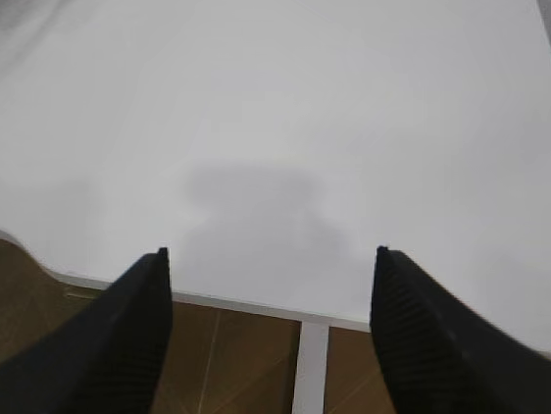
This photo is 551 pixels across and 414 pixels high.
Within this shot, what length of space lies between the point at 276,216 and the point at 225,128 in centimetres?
9.3

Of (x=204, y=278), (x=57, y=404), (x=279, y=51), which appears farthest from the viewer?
(x=279, y=51)

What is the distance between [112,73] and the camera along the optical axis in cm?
41.8

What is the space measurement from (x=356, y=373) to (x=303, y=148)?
871mm

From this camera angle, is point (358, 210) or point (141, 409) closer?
point (141, 409)

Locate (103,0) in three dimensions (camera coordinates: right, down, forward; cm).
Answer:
(-16.9, -20.3, 46.6)

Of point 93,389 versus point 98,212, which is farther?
point 98,212

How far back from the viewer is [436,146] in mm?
411

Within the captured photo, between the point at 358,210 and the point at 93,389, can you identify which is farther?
the point at 358,210

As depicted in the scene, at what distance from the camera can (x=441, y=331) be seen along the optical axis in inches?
3.28

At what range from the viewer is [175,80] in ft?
1.380

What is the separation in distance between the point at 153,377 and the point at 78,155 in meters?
0.300

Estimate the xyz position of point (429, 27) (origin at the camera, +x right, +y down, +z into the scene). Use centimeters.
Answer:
(16.1, -18.7, 49.7)

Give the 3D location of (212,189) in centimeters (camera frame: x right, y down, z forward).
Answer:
(-4.8, -1.3, 36.6)

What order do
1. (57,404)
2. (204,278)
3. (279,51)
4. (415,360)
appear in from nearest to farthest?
(57,404), (415,360), (204,278), (279,51)

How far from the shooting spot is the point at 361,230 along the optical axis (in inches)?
14.18

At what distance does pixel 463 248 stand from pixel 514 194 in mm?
75

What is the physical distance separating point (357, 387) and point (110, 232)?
0.923 m

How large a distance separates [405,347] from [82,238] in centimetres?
28.3

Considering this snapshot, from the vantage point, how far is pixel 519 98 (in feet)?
1.487

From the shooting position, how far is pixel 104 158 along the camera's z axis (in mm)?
371

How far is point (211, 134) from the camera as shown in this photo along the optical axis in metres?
0.393

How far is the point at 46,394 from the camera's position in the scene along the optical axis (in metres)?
0.065
